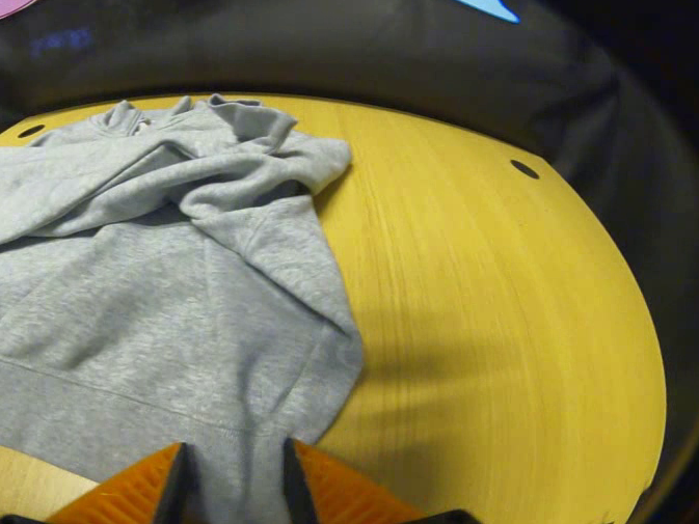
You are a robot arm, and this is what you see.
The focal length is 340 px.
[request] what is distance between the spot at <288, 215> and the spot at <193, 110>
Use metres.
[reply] about 0.27 metres
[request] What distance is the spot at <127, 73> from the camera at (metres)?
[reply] about 0.42 metres
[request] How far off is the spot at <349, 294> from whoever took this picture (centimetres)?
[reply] about 21 centimetres
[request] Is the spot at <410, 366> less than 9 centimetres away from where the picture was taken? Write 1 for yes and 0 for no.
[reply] 0
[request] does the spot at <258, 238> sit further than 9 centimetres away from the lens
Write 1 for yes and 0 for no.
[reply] 1
